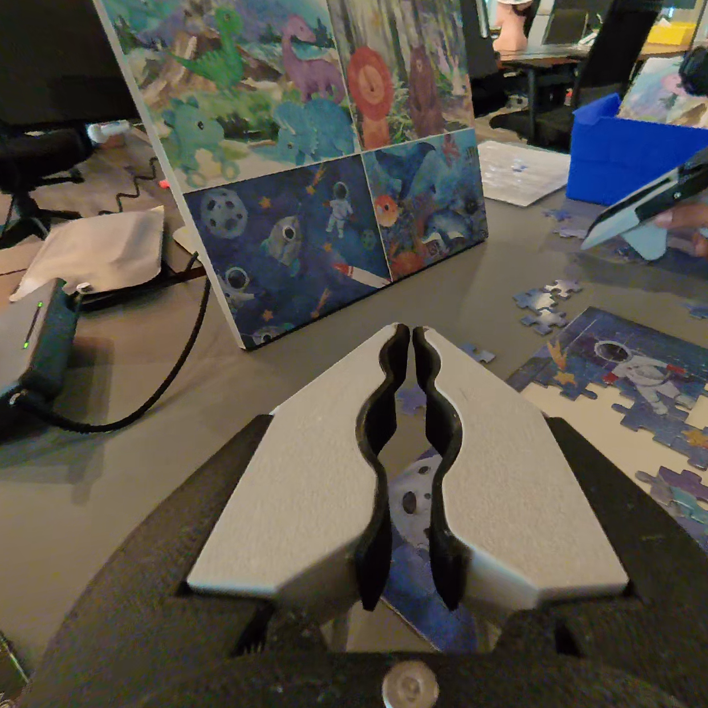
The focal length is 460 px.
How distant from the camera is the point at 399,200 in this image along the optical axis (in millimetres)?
416

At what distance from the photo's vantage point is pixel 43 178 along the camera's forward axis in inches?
76.20

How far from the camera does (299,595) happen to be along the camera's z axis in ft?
0.211

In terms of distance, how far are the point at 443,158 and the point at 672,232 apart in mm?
268

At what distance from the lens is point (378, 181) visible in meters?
0.399

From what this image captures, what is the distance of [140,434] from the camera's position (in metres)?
0.291

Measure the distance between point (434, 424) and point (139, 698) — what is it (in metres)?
0.072

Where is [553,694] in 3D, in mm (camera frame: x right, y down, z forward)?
(22, 37, 45)

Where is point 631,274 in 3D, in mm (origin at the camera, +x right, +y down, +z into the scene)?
(275, -77, 419)

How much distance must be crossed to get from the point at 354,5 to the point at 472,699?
0.434 metres

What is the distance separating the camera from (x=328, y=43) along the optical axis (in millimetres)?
355

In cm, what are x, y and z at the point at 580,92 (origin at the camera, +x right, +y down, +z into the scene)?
(101.4, -114.4, 195.6)

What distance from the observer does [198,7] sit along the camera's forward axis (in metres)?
0.303

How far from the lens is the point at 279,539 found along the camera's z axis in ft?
0.236

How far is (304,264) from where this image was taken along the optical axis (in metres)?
0.367
